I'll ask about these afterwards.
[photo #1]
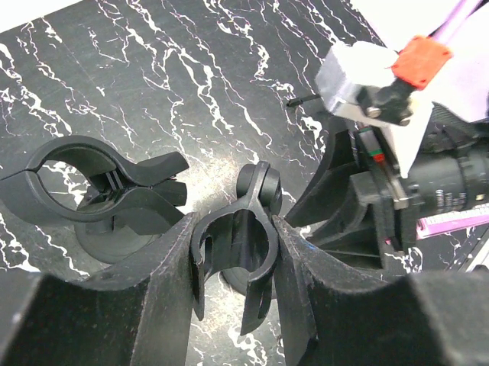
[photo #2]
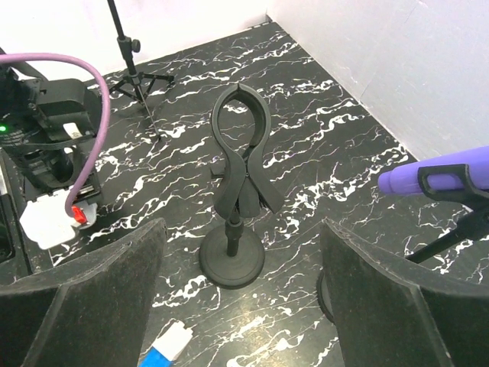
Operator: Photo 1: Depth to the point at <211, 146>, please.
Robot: Depth: 44.6 centimetres.
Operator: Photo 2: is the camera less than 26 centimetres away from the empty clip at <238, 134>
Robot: No.
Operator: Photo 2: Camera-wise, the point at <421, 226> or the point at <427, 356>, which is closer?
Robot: The point at <427, 356> is the nearer one.
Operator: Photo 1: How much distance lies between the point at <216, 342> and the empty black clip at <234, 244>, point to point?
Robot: Close to 31.4 centimetres.
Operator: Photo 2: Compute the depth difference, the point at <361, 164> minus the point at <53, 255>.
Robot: 13.3 centimetres behind.
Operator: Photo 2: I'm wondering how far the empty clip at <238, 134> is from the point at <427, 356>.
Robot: That's roughly 59.4 centimetres.
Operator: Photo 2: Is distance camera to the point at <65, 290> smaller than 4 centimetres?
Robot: No.
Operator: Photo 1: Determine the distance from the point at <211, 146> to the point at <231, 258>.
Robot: Roughly 31.5 centimetres.
